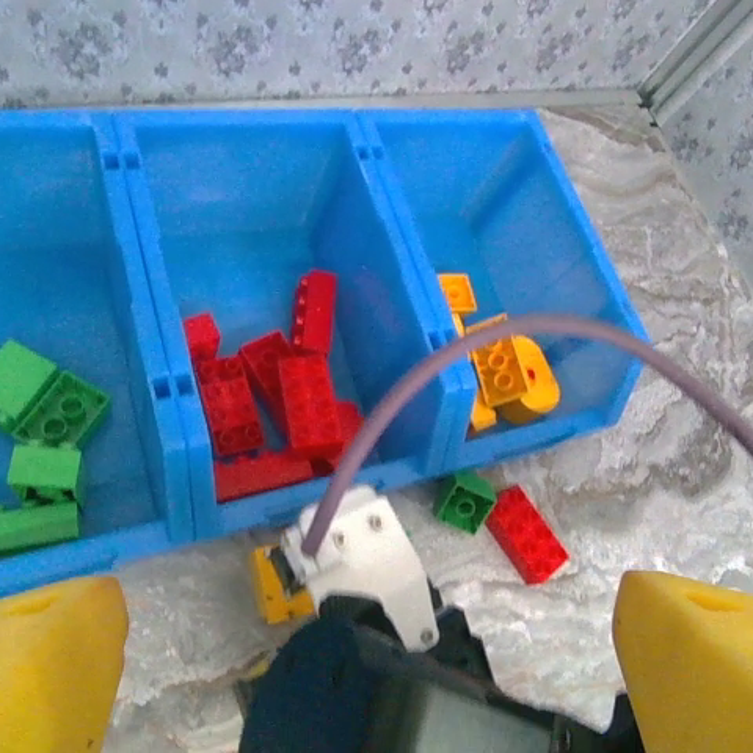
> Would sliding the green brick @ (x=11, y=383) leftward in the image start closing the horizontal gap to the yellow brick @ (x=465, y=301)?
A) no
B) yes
A
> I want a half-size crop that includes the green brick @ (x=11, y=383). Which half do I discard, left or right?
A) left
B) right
B
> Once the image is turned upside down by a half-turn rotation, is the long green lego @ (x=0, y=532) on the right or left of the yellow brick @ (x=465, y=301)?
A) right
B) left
A
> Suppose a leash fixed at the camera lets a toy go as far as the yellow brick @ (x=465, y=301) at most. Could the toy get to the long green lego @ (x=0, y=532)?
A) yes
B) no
A
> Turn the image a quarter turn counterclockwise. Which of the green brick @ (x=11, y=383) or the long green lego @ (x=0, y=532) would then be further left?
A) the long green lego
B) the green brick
B
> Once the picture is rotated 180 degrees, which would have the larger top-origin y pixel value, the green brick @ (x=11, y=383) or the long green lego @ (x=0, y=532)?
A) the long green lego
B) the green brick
B
